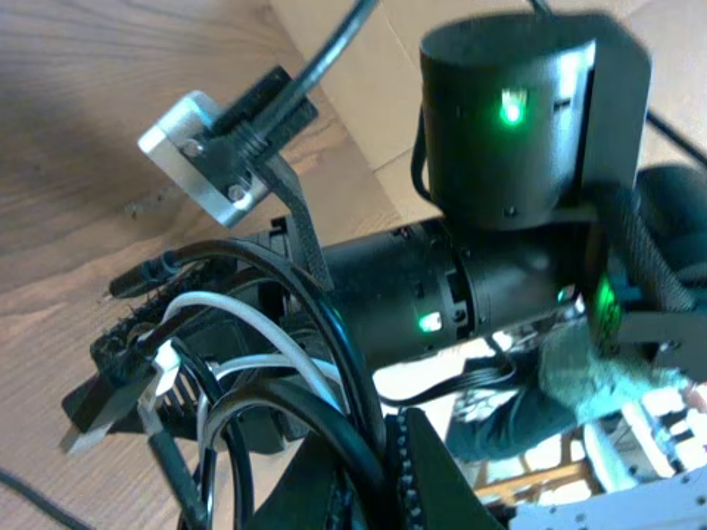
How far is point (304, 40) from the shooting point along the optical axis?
0.86 metres

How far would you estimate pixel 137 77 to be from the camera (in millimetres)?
523

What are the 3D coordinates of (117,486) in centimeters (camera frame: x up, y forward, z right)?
(-15.5, 33.9, -16.5)

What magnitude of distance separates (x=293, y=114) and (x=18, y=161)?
0.33 metres

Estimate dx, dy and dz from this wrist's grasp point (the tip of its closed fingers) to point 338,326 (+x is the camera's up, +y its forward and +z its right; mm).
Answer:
(23, -9, -6)

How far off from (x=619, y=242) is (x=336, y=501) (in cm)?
13.1

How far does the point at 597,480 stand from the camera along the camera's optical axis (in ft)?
5.64

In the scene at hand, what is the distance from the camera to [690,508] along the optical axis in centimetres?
32.1

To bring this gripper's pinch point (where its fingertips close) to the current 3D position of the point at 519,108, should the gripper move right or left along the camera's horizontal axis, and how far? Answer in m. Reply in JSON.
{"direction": "right", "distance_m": 0.043}

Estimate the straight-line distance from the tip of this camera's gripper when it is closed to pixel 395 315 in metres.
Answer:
0.08

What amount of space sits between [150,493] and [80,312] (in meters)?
0.14

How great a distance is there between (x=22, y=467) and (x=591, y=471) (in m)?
1.94

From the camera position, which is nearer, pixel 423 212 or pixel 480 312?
pixel 480 312

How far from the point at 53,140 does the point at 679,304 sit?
1.503 ft

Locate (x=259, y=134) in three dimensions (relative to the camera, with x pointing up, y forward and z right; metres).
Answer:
(0.042, 0.155, -0.030)

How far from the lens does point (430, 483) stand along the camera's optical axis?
0.210 feet

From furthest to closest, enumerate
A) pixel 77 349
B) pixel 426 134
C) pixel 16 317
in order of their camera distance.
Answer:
pixel 77 349
pixel 16 317
pixel 426 134

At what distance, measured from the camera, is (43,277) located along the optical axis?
0.36 m

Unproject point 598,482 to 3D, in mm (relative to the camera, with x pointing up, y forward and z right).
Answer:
(-804, 1713, 908)

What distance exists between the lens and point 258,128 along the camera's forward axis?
0.507 ft

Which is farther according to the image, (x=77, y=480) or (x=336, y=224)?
(x=336, y=224)

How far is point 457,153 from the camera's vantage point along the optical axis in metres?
0.15

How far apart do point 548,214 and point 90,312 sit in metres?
0.35

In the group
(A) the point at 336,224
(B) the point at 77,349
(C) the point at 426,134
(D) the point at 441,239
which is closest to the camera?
(C) the point at 426,134

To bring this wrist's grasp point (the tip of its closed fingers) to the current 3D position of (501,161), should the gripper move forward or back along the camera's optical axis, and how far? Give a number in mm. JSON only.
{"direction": "forward", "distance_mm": 48}

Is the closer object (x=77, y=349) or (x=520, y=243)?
(x=520, y=243)

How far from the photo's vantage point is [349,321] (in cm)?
17.7
